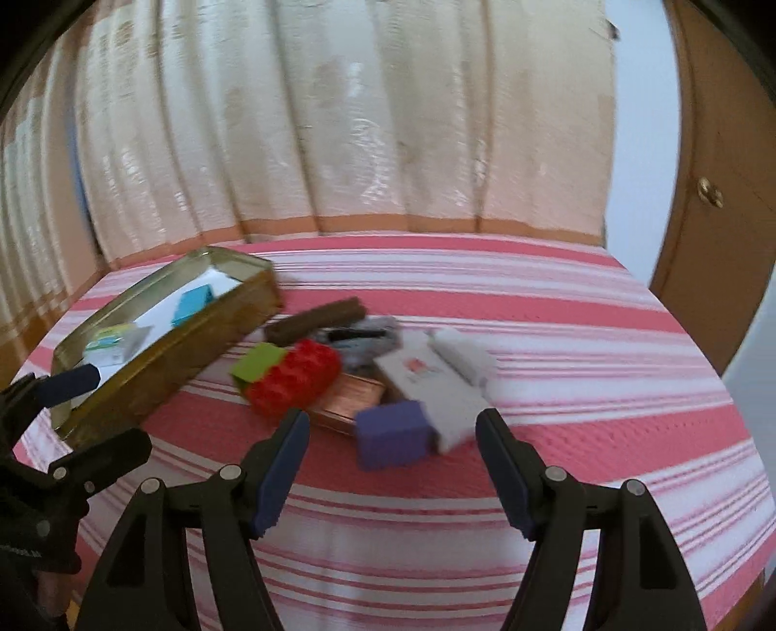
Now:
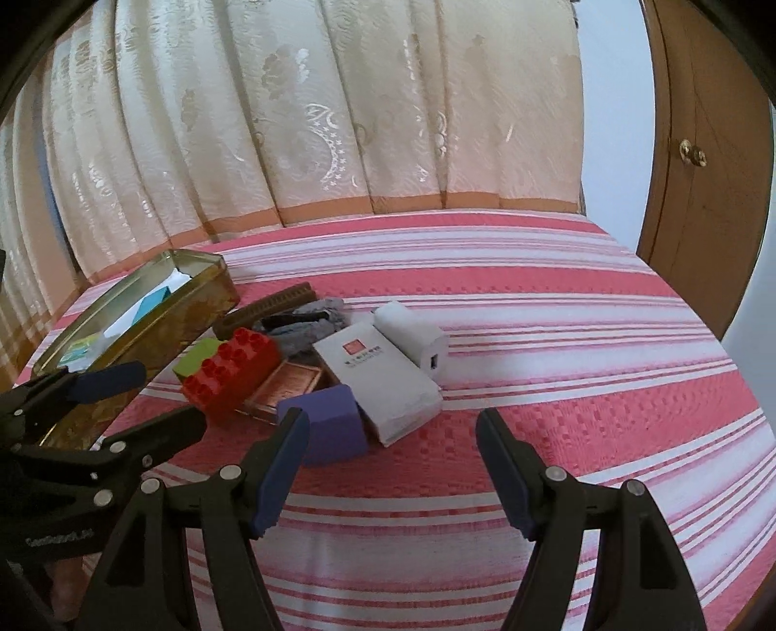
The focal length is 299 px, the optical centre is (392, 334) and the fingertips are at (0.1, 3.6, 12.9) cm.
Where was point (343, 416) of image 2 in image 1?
[415, 428]
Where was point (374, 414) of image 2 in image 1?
[441, 427]
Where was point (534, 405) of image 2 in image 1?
[561, 424]
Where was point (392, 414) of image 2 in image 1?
[453, 427]
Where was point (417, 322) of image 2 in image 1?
[470, 347]
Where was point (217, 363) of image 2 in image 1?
[284, 371]
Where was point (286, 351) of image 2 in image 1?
[347, 363]
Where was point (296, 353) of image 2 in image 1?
[356, 366]
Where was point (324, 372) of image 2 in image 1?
[388, 386]
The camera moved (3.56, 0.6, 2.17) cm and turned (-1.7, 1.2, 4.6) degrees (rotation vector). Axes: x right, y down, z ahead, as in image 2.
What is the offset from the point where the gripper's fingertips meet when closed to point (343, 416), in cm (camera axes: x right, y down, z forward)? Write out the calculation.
In image 1: (415, 428)
Lens distortion: small
Without the rotation = (415, 428) rotated by (1.7, -1.2, -4.6) degrees = (416, 416)
Shift in x = 416 - 343 = 73 px
Pixels from centre = 416 - 392 = 24 px
Depth = (focal length * move right - pixels from centre * move ahead) / shift = (299 * 3.56 - 24 * 2.17) / 73 = (1064.44 - 52.08) / 73 = 1012.36 / 73 = 13.9 cm
Right of the camera = (x - centre x) * depth / focal length = (343 - 392) * 13.9 / 299 = -2.3 cm
Down from the camera = (y - centre y) * depth / focal length = (416 - 334) * 13.9 / 299 = 3.8 cm
From the fingertips = (right, down, depth) - fingertips = (-2.3, 3.8, 13.9) - (0.1, 3.6, 12.9) = (-2.4, 0.2, 1.0) cm
Between the fingers? maybe
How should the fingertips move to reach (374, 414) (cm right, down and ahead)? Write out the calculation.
In image 1: (441, 427)
Lens distortion: small
Without the rotation = (441, 427) rotated by (1.7, -1.2, -4.6) degrees = (441, 413)
Shift in x = 441 - 374 = 67 px
Pixels from centre = 441 - 392 = 49 px
Depth = (focal length * move right - pixels from centre * move ahead) / shift = (299 * 3.56 - 49 * 2.17) / 67 = (1064.44 - 106.33) / 67 = 958.11 / 67 = 14.3 cm
Right of the camera = (x - centre x) * depth / focal length = (374 - 392) * 14.3 / 299 = -0.9 cm
Down from the camera = (y - centre y) * depth / focal length = (414 - 334) * 14.3 / 299 = 3.8 cm
From the fingertips = (right, down, depth) - fingertips = (-0.9, 3.8, 14.3) - (0.1, 3.6, 12.9) = (-1.0, 0.2, 1.4) cm
Between the fingers? maybe
